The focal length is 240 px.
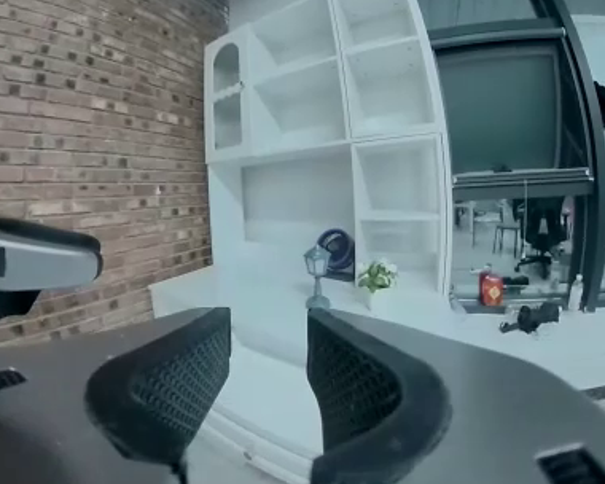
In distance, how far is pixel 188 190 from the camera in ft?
3.70

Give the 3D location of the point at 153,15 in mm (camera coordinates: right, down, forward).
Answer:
(-718, -1121, 719)

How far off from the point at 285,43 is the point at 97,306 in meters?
1.52

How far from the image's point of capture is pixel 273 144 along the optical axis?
1.06m

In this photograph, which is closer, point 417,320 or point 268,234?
point 417,320

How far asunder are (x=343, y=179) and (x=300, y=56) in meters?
0.66

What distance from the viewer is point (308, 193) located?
1195 mm

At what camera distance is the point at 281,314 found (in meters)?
0.71

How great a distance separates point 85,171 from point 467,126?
1844 millimetres

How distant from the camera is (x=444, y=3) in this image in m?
0.96

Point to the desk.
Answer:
[231,320]

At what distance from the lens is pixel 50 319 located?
59.2 cm

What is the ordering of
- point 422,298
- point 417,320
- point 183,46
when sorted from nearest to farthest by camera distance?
point 417,320, point 422,298, point 183,46

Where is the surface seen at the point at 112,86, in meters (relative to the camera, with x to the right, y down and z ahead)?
(-0.777, -0.619, 0.662)

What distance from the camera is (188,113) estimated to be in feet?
3.46

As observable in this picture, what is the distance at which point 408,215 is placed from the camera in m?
0.75

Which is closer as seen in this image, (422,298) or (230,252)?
(422,298)

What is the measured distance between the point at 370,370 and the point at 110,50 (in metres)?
1.28
